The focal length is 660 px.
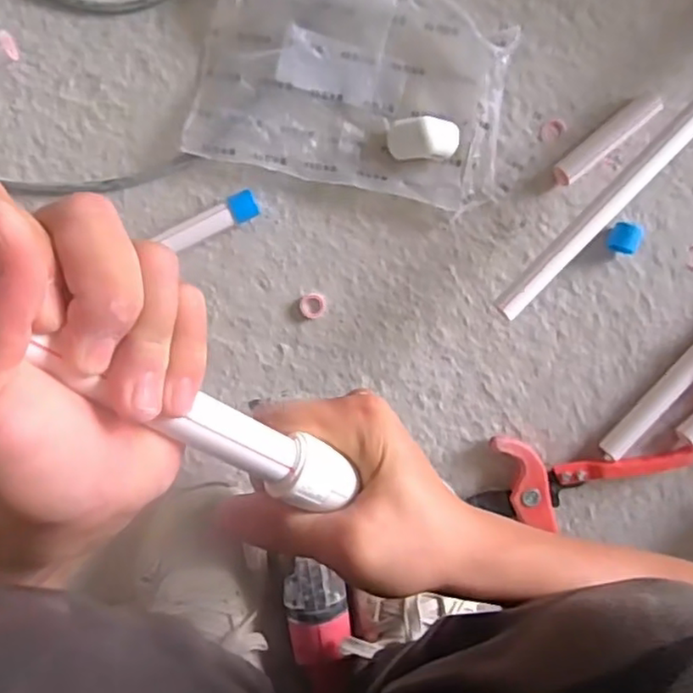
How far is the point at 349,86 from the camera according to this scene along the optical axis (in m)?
0.551

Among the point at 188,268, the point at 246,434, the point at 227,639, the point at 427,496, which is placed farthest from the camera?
the point at 188,268

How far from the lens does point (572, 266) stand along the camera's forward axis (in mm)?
582

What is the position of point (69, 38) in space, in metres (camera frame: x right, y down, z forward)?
(-0.222, -0.240, 0.534)

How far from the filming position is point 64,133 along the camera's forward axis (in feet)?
1.776

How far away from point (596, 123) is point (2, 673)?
0.568 m

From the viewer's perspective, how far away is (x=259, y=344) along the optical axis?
569mm

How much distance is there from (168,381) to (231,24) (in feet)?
1.353

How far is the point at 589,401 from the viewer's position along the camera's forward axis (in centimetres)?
59.2

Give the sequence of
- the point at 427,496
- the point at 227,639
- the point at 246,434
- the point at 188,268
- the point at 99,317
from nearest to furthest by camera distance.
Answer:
the point at 99,317 → the point at 246,434 → the point at 427,496 → the point at 227,639 → the point at 188,268

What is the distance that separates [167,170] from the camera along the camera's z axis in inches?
21.48

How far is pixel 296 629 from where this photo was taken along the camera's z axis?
51.4cm

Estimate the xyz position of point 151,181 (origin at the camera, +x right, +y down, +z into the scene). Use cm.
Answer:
(-16.3, -13.1, 54.6)

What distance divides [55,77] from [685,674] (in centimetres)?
57.3

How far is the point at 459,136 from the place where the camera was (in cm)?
54.9

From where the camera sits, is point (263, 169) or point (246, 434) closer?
point (246, 434)

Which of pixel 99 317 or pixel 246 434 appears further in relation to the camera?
pixel 246 434

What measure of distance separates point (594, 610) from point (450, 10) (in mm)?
468

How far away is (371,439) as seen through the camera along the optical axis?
0.283 metres

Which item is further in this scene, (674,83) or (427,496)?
(674,83)

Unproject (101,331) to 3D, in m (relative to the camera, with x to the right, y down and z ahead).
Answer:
(-0.077, -0.004, 0.201)

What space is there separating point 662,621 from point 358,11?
0.492m

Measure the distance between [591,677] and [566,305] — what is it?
43.7 cm
